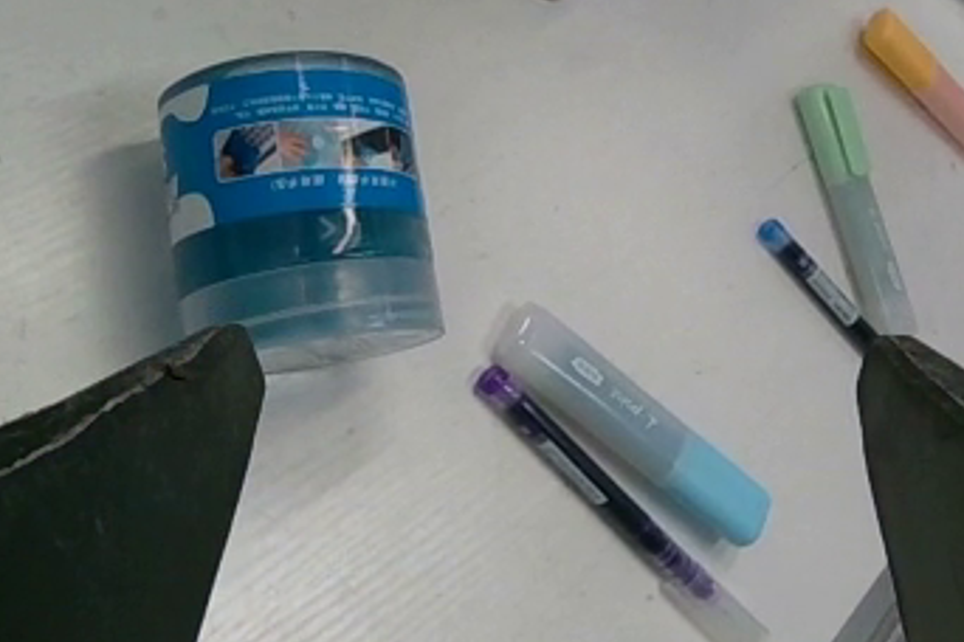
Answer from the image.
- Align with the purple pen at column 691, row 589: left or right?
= right
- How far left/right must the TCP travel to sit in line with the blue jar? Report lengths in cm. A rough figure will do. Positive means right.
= -6
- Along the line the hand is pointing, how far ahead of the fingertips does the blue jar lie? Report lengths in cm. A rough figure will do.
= 9
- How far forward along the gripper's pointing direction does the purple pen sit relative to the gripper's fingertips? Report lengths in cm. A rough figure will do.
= 6
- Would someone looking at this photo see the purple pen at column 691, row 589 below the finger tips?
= yes
